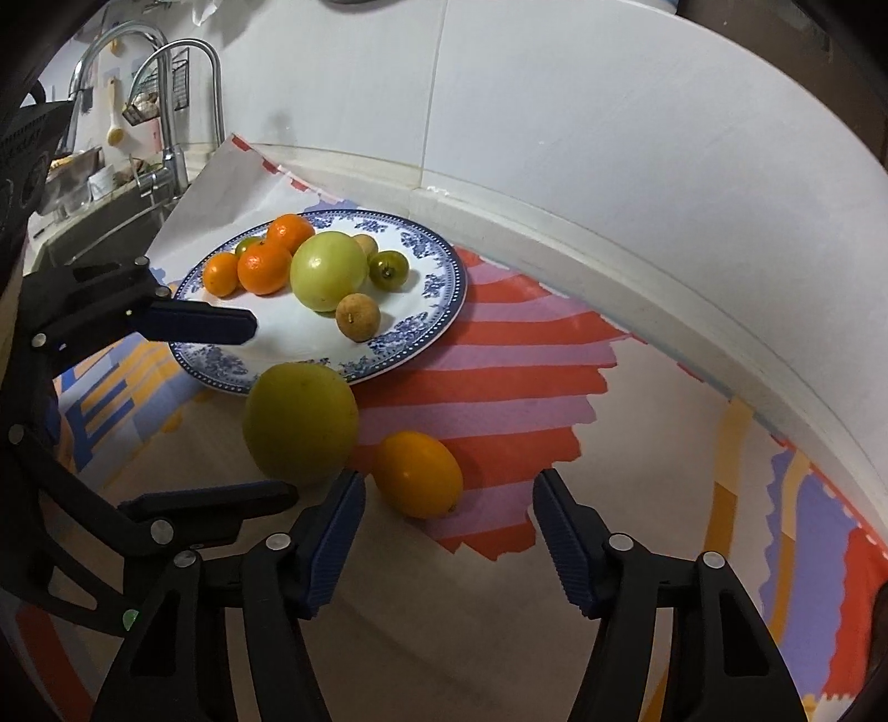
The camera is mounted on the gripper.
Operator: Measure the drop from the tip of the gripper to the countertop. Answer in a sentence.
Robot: To bring its tips level with the countertop, the hand must descend 2.0 cm.
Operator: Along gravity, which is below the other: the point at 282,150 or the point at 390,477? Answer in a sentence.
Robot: Of the point at 282,150 and the point at 390,477, the point at 390,477 is lower.
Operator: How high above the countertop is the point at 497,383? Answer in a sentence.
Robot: The point at 497,383 is 0.0 cm above the countertop.
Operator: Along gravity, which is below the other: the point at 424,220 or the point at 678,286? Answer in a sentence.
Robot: Of the point at 424,220 and the point at 678,286, the point at 424,220 is lower.
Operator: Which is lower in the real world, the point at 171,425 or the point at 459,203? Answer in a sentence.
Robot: Of the point at 171,425 and the point at 459,203, the point at 171,425 is lower.
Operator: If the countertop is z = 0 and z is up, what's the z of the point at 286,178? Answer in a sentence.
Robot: The point at 286,178 is 2.8 cm above the countertop.
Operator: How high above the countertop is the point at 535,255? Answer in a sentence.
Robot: The point at 535,255 is 2.9 cm above the countertop.
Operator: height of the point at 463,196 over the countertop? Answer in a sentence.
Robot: The point at 463,196 is 4.6 cm above the countertop.
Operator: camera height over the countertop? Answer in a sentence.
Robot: The lens's height over the countertop is 14.2 cm.
